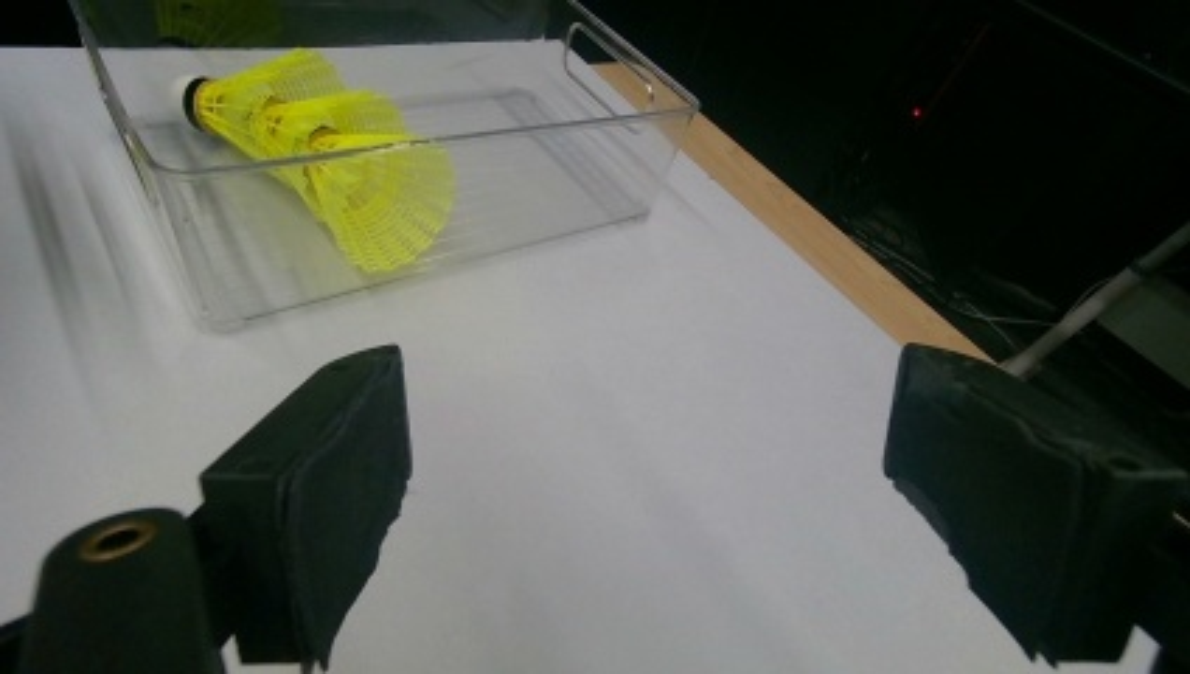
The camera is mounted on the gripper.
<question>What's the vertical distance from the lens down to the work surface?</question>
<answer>215 mm.</answer>
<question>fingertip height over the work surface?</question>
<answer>132 mm.</answer>
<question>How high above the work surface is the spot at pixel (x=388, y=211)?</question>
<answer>44 mm.</answer>
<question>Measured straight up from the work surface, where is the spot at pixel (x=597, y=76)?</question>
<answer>21 mm.</answer>
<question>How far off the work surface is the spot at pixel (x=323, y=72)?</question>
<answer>53 mm.</answer>
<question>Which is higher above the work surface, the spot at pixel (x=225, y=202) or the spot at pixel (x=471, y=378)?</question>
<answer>The spot at pixel (x=225, y=202).</answer>
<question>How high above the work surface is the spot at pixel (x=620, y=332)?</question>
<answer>0 mm.</answer>
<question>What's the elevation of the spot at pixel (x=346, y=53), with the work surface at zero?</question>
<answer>19 mm.</answer>
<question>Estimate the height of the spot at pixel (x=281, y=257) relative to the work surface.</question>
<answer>30 mm.</answer>
